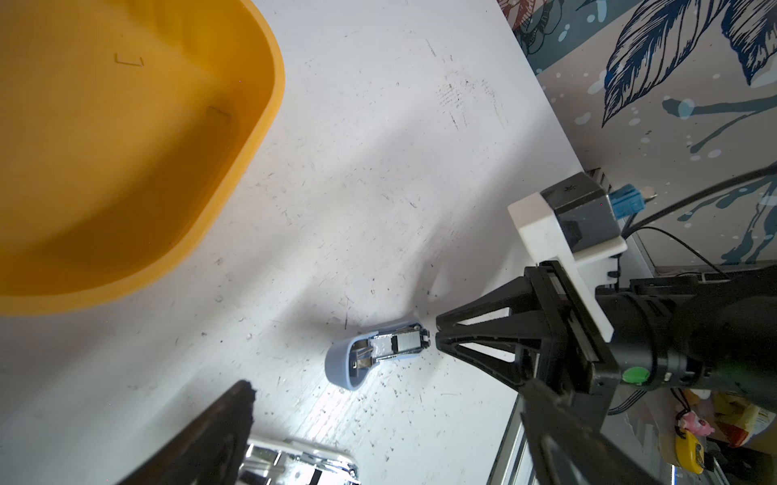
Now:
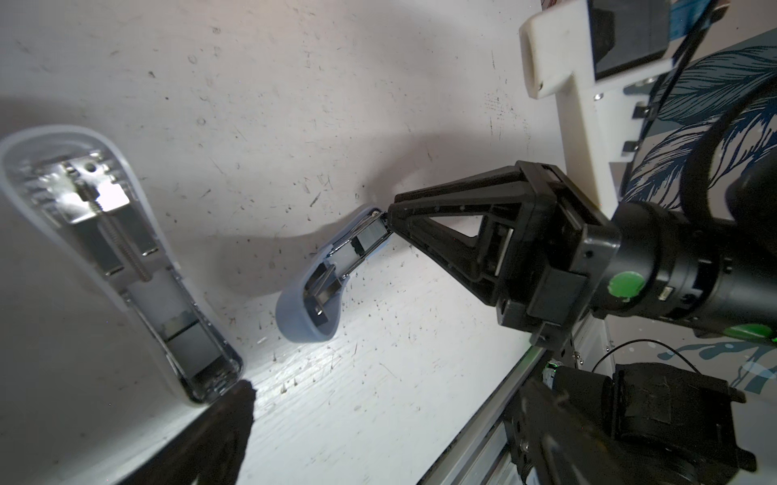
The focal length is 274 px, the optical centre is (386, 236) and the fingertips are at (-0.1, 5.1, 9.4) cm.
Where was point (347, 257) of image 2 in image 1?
[385, 347]
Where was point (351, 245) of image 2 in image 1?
[390, 341]
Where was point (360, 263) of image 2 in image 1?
[395, 356]
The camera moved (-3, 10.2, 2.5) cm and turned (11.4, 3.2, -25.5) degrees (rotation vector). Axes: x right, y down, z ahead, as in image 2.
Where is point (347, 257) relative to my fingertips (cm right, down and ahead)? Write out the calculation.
Match in image 1: (385, 347)
Lens distortion: small
With the camera's turn undone = (385, 347) rotated by (-11.4, -3.2, 25.5) degrees = (303, 400)
Disparity in y = 400 - 257 = 143 px
Pixels from centre = 400 - 236 = 164 px
Depth = (focal length × move down - pixels from centre × move ahead) / disparity = (274 × 10.2 - 164 × 2.5) / 143 = (2794.8 - 410) / 143 = 2384.8 / 143 = 16.7 cm
Right of the camera = (x - centre x) × depth / focal length = (347 - 386) × 16.7 / 274 = -2.4 cm
Down from the camera = (y - centre y) × depth / focal length = (257 - 236) × 16.7 / 274 = 1.3 cm
Offset = (right, down, depth) - fingertips = (-2.4, 1.3, 16.7) - (-0.1, 5.1, 9.4) = (-2.3, -3.8, 7.3) cm
Between the fingers? no
